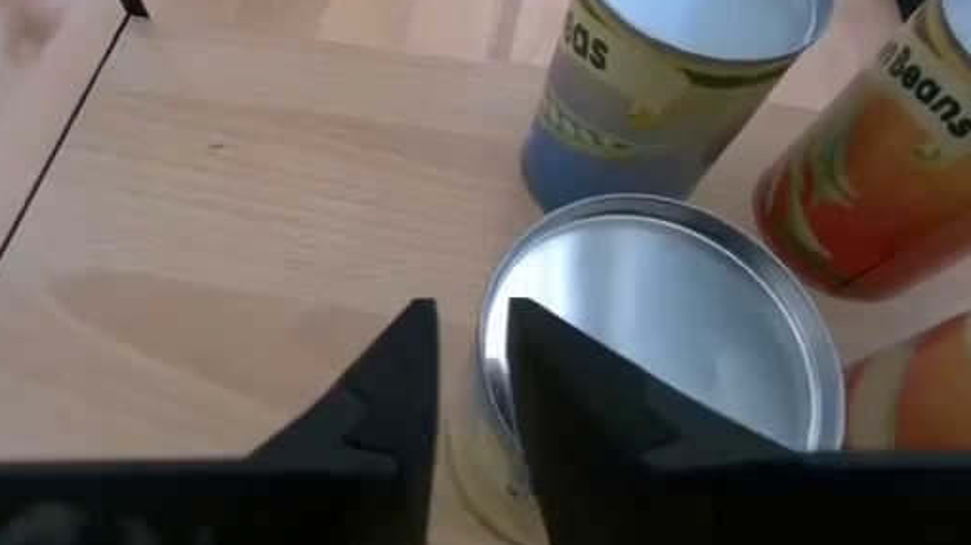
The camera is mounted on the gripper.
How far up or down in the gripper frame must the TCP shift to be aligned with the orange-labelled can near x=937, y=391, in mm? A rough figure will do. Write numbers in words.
down thirty-three millimetres
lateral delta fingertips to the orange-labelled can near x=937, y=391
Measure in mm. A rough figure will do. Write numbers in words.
right one hundred fourteen millimetres
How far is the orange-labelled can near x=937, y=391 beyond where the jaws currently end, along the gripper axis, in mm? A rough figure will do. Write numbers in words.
twenty-nine millimetres
